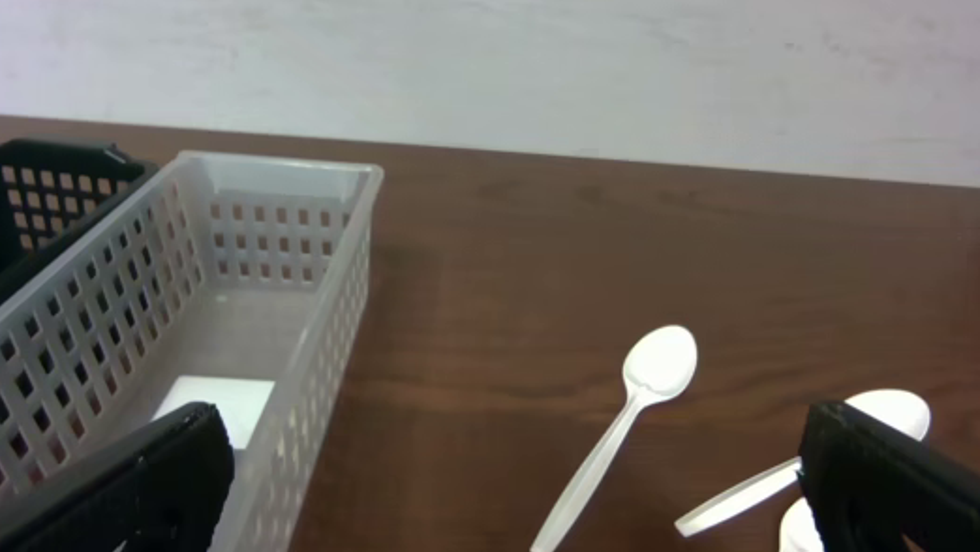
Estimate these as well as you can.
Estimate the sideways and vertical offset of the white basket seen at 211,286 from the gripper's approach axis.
It's 190 mm to the left and 125 mm down in the gripper's frame.
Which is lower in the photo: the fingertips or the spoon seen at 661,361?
In the photo, the fingertips appear lower than the spoon seen at 661,361.
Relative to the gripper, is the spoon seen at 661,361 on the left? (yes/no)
No
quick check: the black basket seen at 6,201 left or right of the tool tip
That's left.
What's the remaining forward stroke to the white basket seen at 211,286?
267 mm.
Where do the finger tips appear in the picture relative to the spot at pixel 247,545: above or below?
The finger tips appear above the spot at pixel 247,545 in the picture.
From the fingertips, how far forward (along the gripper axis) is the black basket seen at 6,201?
257 mm or so.
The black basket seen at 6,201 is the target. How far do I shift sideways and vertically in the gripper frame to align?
To center the black basket seen at 6,201 on the tool axis, the gripper moves 296 mm to the left and 63 mm down.
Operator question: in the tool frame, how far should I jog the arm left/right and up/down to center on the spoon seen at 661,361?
The in-plane displacement from the gripper axis to the spoon seen at 661,361 amounts to 91 mm to the right and 148 mm down.
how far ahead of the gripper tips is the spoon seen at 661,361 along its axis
Roughly 221 mm ahead of the tips.
